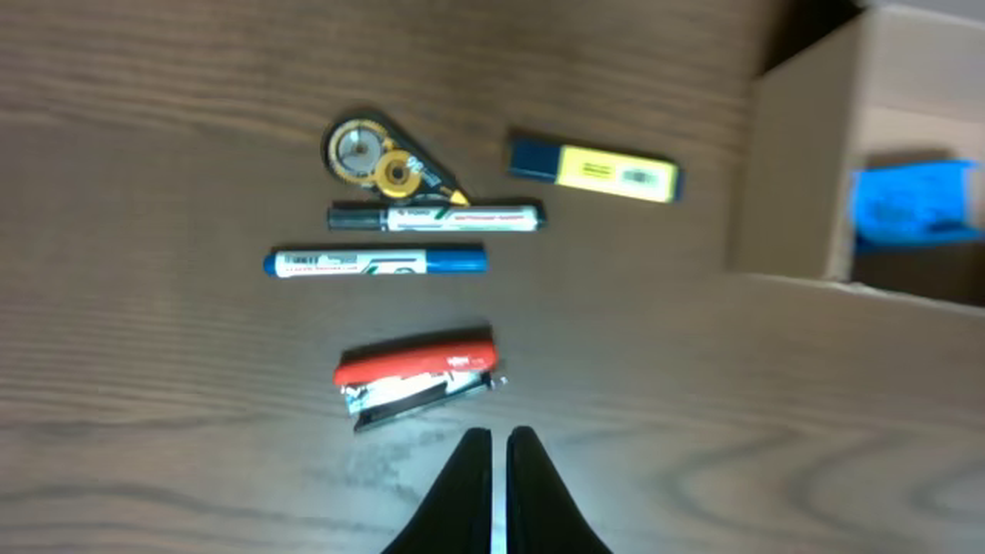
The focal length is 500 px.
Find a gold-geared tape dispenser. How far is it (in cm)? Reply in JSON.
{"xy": [374, 159], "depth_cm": 31.4}
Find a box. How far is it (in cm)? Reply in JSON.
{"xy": [850, 123], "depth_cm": 24.7}
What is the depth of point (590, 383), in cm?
34.0
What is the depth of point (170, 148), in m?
0.314
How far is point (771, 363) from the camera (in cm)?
34.9
